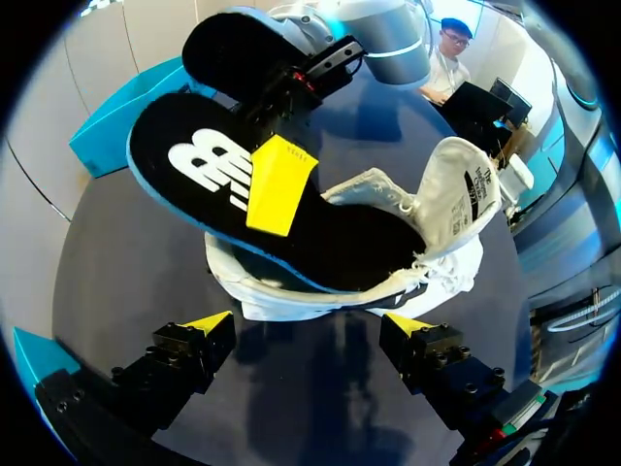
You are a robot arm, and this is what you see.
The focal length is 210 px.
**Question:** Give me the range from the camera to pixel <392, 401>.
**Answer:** about 154mm

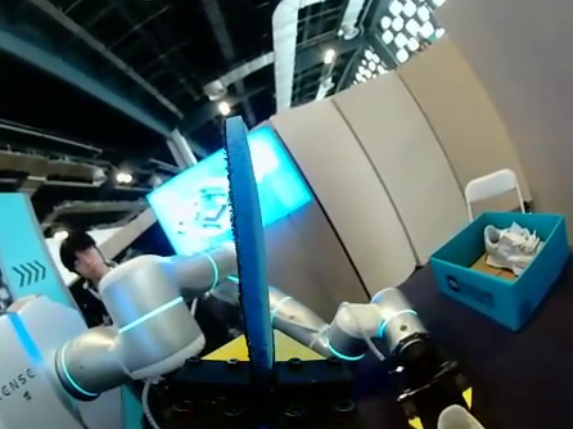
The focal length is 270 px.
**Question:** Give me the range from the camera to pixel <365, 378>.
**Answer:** about 608mm

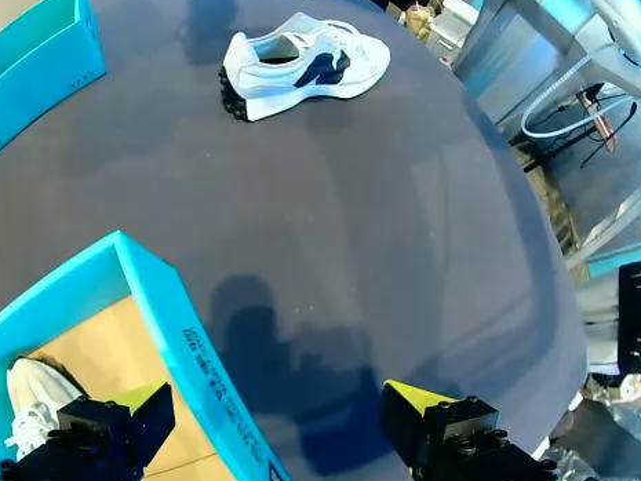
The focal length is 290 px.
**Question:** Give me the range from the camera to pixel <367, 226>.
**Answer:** about 367mm

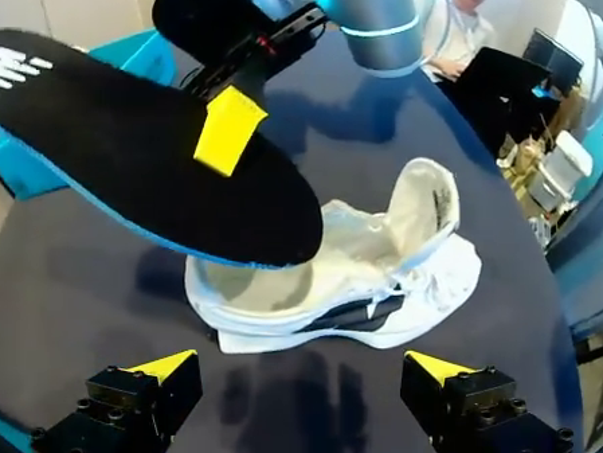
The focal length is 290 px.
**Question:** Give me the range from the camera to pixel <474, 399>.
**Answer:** about 58mm

